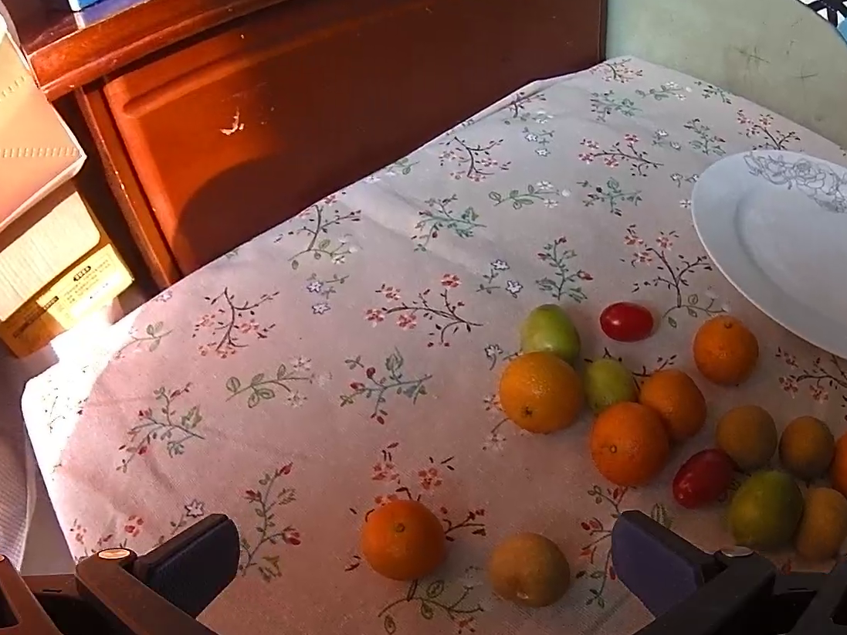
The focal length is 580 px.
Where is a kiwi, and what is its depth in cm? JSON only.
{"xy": [528, 570], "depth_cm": 18.5}
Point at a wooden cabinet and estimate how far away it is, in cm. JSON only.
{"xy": [348, 70], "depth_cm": 33.5}
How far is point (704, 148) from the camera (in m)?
0.376
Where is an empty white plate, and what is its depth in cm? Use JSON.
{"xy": [827, 254], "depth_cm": 29.3}
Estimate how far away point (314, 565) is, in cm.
21.5
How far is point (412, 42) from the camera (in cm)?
35.1
